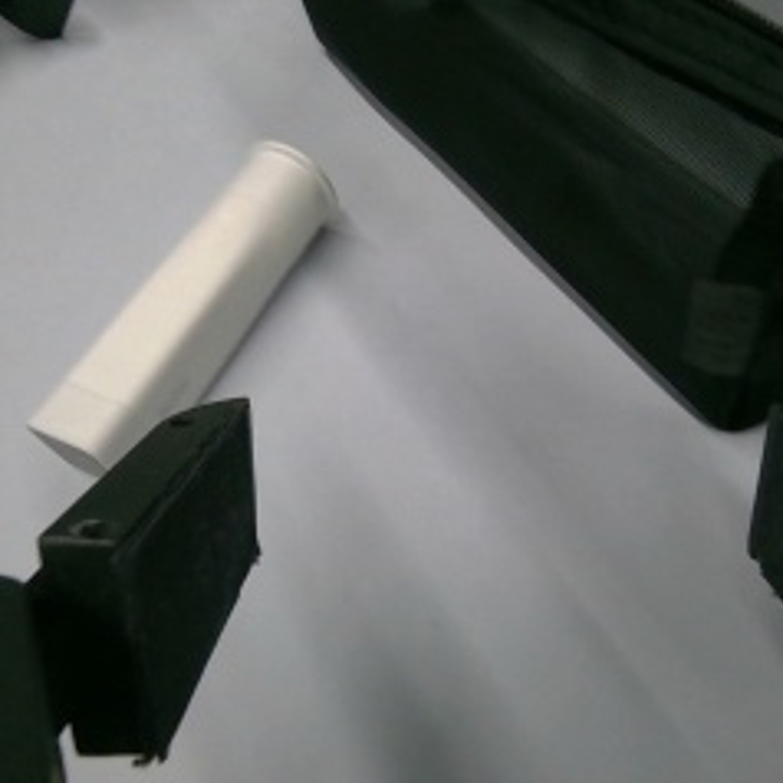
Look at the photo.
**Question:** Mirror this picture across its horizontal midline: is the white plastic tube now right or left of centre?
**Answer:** Left

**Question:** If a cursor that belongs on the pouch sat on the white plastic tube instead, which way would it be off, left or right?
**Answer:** Left

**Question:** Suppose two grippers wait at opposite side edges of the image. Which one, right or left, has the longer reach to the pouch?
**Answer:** Left

